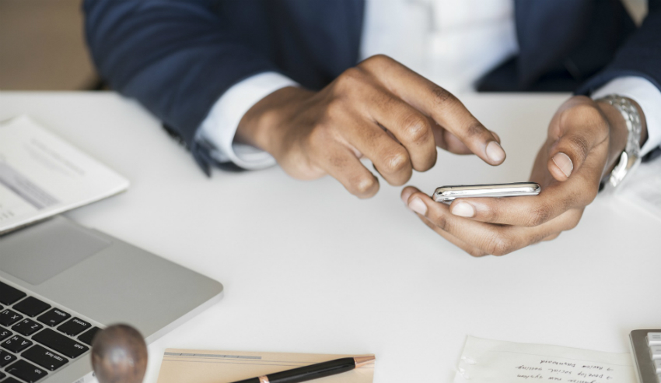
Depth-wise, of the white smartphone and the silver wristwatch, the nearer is the white smartphone.
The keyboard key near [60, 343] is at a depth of 48 cm.
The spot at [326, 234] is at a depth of 59 cm.
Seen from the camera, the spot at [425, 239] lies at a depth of 58 cm.
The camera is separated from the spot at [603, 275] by 55 cm.
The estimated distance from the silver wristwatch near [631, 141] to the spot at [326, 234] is 25 cm.
